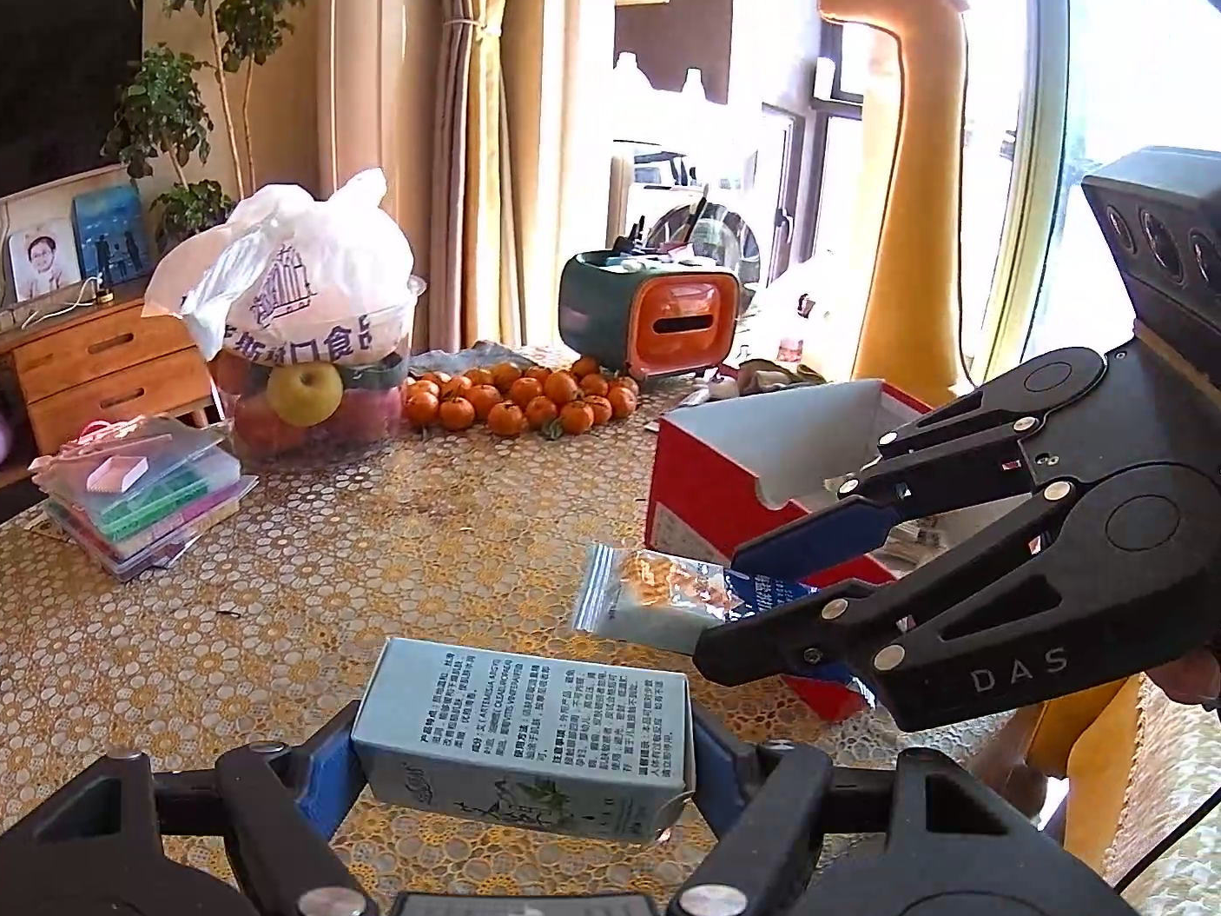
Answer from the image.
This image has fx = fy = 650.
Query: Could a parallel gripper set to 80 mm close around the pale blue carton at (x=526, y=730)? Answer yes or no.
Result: Yes
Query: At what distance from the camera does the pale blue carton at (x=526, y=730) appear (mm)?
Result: 126
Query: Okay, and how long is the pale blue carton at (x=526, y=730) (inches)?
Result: 2.7
